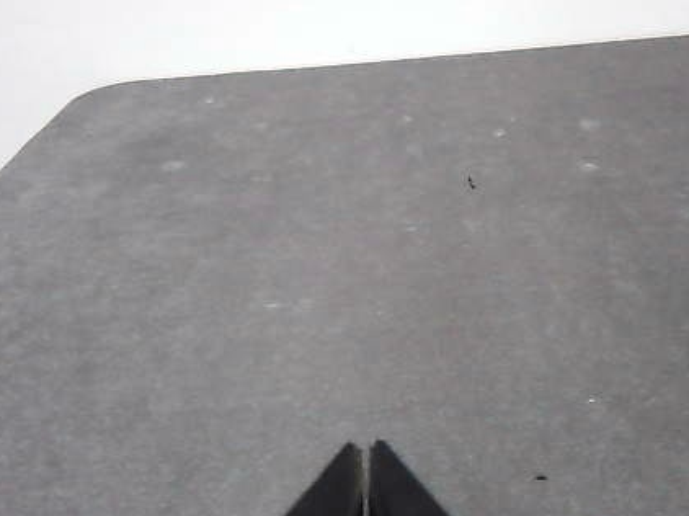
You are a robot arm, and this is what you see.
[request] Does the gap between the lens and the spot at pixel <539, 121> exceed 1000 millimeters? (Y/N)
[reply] N
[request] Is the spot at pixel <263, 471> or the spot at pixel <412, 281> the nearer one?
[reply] the spot at pixel <263, 471>
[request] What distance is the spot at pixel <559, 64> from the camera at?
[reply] approximately 656 millimeters
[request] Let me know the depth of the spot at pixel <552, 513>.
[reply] approximately 248 millimeters
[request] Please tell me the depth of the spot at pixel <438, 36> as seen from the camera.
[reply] approximately 699 millimeters
